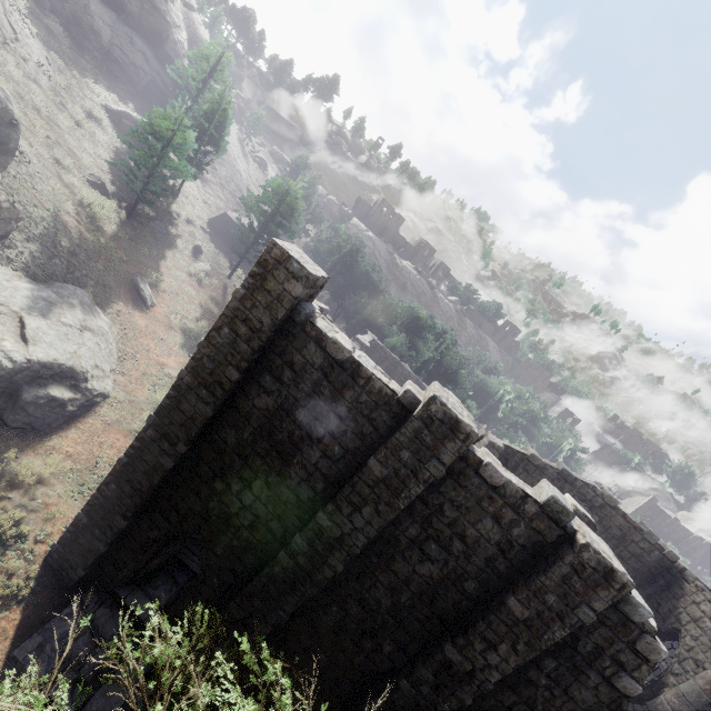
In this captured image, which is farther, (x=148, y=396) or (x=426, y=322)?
(x=426, y=322)

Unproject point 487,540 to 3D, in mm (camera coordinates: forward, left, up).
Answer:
(8148, -3017, -4240)

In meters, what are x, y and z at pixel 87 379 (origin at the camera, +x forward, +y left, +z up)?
(15.59, 11.77, -1.05)

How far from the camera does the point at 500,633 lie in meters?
7.98

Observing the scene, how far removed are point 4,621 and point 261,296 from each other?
11646mm

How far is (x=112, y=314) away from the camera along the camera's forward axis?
68.4 feet

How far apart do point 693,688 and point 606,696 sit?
8.18m

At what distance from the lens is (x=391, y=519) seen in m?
8.23

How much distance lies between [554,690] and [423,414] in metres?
7.29

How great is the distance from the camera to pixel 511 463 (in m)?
17.0

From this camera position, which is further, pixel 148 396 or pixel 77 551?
pixel 148 396

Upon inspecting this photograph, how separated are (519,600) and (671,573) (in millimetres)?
13816

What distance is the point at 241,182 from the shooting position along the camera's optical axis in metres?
56.0

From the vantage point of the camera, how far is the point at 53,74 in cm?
2855

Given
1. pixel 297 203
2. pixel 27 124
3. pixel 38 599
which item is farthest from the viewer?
pixel 297 203

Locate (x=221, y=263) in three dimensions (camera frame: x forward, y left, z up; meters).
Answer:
(35.69, 13.44, 9.20)

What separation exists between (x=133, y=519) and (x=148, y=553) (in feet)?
4.15

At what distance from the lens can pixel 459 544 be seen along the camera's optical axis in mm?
8320

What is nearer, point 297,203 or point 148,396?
point 148,396

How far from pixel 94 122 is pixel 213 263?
15012 millimetres

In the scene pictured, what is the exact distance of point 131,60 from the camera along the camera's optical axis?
40.3 meters

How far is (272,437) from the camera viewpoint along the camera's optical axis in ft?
30.0

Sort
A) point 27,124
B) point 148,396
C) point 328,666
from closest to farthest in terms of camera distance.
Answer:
point 328,666
point 148,396
point 27,124
